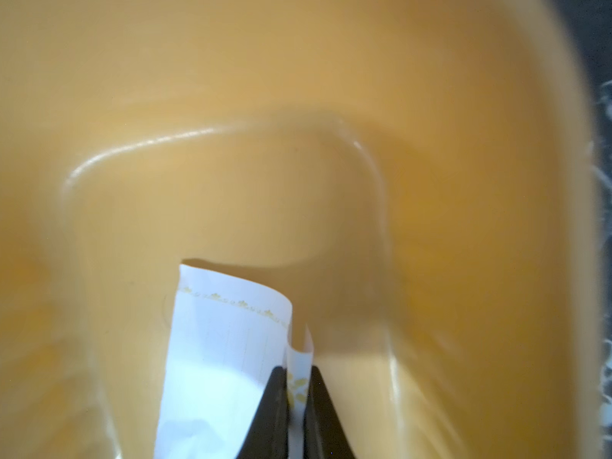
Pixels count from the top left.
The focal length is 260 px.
How far does the spot at (311, 145) lie from the point of view of this shot?
a) 57 mm b) 100 mm
b) 100 mm
Find the depth of the white sheet at pixel (227, 330).
a) 200 mm b) 678 mm c) 369 mm d) 109 mm
d) 109 mm
Compute the depth of the spot at (191, 233) in camera coordinates.
a) 149 mm b) 102 mm
b) 102 mm
What's the depth to the spot at (48, 213)?
a) 147 mm b) 93 mm c) 232 mm
b) 93 mm
please estimate depth for the spot at (328, 141)
a) 192 mm b) 695 mm c) 101 mm d) 365 mm
c) 101 mm
